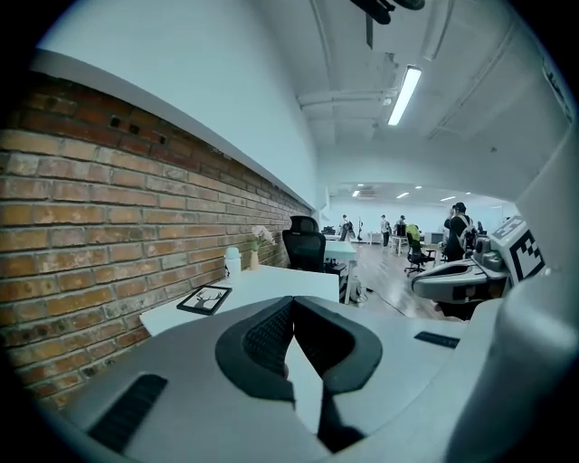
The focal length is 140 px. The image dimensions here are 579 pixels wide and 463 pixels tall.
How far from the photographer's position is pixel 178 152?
41.3 cm

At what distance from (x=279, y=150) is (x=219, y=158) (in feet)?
1.79

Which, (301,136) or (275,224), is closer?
(275,224)

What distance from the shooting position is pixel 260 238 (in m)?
0.86

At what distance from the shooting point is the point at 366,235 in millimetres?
5000

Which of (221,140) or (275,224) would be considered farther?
(275,224)

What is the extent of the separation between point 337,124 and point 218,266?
3.18 meters

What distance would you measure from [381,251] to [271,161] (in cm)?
552.0

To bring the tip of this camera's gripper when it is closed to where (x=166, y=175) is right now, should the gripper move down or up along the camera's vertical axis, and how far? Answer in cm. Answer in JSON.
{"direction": "up", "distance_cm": 25.8}

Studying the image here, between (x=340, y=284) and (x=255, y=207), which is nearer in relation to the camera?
(x=255, y=207)

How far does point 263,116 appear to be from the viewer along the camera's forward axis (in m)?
0.74

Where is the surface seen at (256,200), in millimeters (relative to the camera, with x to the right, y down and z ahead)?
(-251, -228, 992)

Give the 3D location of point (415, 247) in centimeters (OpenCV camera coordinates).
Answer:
(265.4, 35.3, 228.3)

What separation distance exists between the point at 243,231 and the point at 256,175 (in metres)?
0.43

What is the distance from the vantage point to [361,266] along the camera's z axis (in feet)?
10.70

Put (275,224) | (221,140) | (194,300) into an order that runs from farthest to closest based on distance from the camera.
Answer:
(275,224) > (221,140) > (194,300)

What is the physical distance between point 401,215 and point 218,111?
20.728ft

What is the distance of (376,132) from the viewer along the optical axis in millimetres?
2463

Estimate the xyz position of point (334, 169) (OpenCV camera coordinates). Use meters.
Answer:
(1.016, -1.411, 2.914)

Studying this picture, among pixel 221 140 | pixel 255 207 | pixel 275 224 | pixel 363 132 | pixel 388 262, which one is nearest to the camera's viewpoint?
pixel 221 140

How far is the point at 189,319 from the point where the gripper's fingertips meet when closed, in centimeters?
46.0

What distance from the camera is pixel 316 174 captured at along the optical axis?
2925mm

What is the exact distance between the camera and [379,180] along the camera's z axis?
2.63 metres

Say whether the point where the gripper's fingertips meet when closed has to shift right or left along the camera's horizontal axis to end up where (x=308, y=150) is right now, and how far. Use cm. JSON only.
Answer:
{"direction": "right", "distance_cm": 31.0}

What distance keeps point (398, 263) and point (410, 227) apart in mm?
1474

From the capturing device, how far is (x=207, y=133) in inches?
16.83

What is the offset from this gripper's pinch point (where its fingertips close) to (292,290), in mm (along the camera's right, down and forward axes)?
(4, 227, 497)
